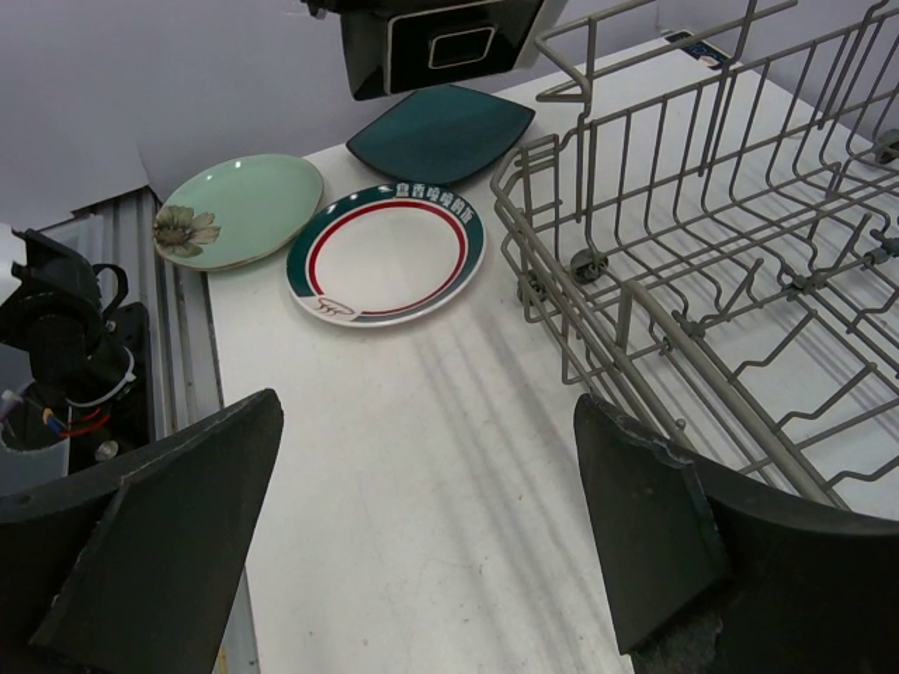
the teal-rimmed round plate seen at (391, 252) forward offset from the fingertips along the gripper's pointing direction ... 0.35 m.
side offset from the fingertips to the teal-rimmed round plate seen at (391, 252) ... Left by 0.06 m.
